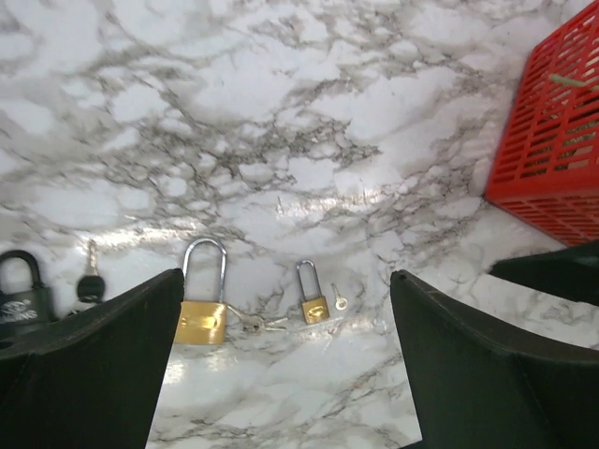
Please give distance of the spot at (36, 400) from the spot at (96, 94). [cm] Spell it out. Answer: Forty centimetres.
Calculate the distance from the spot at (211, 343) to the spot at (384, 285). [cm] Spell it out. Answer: Twenty-two centimetres.
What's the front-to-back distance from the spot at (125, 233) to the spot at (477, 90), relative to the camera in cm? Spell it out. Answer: Fourteen centimetres.
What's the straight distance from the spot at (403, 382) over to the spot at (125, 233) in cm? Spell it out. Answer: Thirty-eight centimetres.
